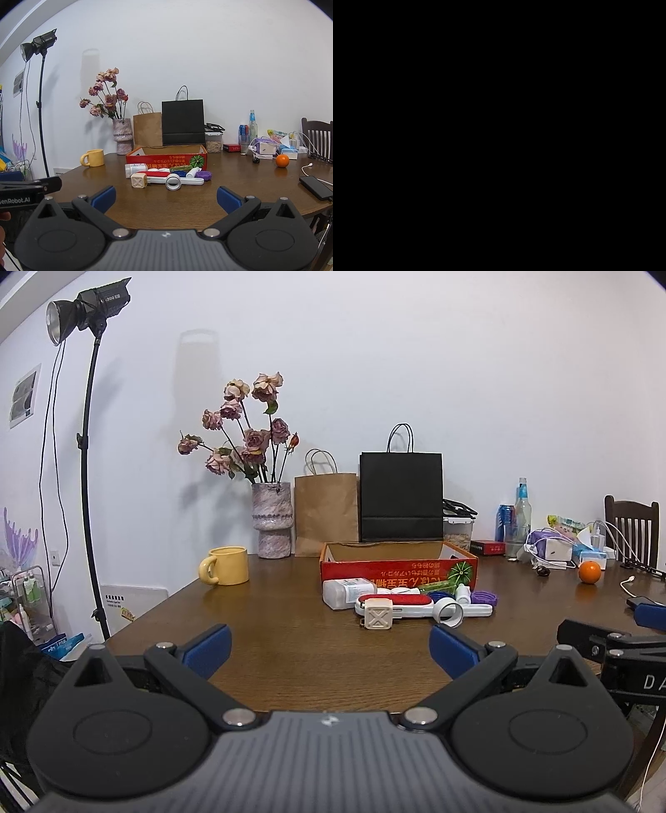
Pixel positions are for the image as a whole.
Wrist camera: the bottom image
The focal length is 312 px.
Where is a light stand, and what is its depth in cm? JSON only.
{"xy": [85, 471], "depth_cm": 73.4}
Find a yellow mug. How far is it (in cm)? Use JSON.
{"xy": [227, 565], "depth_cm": 69.0}
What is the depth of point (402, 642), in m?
0.414
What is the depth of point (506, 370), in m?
0.896
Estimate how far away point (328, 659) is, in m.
0.382
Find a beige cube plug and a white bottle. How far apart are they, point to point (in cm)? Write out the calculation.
Beige cube plug: at (378, 613), depth ≈ 45.8 cm
White bottle: at (348, 592), depth ≈ 53.2 cm
Offset across the image ≈ 4.8 cm
Depth offset = 53.2 - 45.8 = 7.4 cm
Distance = sqrt(offset across the image^2 + depth offset^2) = sqrt(4.8^2 + 7.4^2) = 8.8 cm
